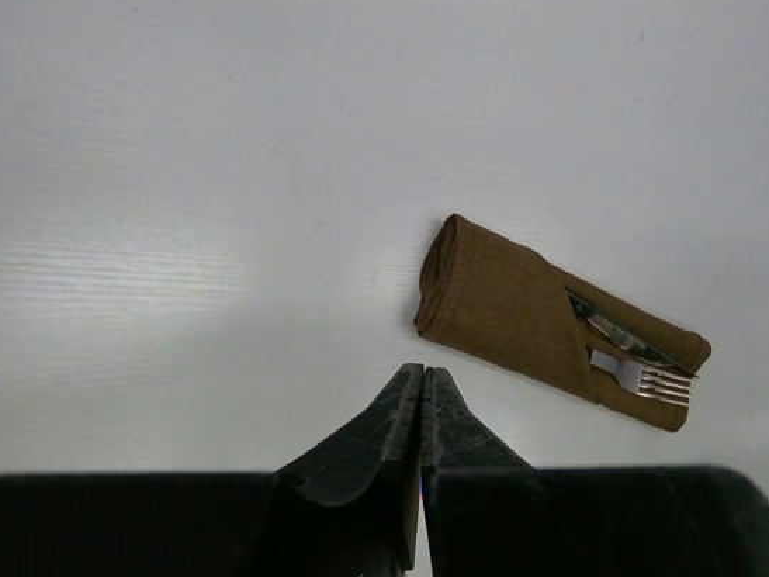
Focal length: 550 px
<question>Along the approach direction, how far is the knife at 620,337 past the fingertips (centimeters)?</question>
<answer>Approx. 16.9 cm.</answer>
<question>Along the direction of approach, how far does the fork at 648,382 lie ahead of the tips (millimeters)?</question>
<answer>Something like 148 mm.</answer>
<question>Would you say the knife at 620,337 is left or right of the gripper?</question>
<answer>Right.</answer>
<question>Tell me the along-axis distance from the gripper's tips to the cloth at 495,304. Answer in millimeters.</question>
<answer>It's 158 mm.</answer>
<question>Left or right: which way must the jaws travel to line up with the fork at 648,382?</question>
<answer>The answer is right.</answer>
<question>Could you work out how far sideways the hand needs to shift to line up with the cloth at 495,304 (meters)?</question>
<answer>Approximately 0.040 m right.</answer>
